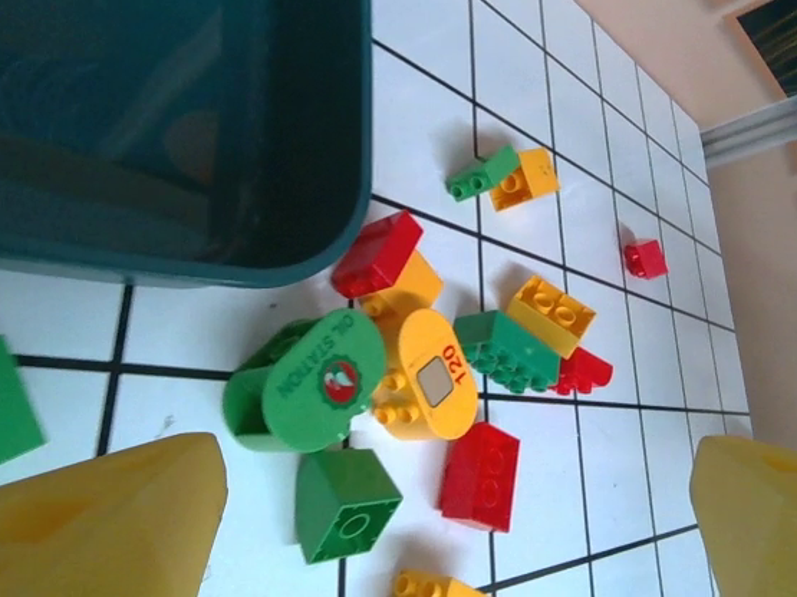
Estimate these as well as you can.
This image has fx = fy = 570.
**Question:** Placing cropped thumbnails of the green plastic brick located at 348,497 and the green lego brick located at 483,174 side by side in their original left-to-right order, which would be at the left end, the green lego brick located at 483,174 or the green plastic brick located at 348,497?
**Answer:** the green plastic brick

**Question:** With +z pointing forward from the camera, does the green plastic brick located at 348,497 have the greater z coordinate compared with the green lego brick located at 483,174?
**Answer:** no

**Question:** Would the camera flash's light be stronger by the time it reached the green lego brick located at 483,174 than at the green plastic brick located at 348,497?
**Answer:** no

